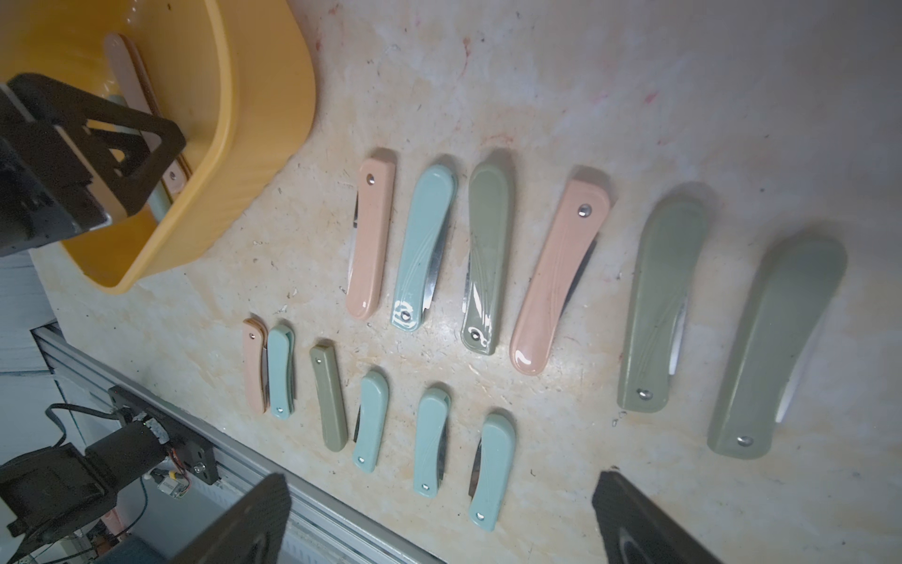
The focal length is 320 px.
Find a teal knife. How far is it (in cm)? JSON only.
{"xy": [437, 184], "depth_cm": 16.9}
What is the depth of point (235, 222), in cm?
25.1
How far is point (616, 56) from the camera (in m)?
0.13
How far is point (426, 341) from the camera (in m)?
0.22
